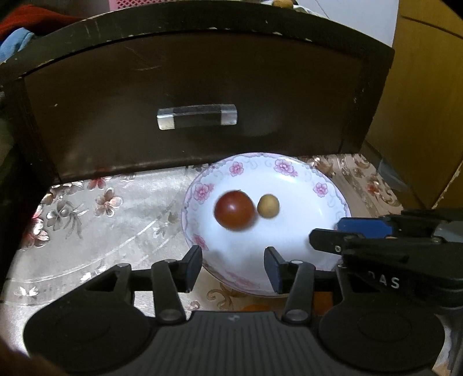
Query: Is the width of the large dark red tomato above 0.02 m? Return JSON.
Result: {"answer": true}
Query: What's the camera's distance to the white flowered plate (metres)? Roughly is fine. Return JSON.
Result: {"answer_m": 0.25}
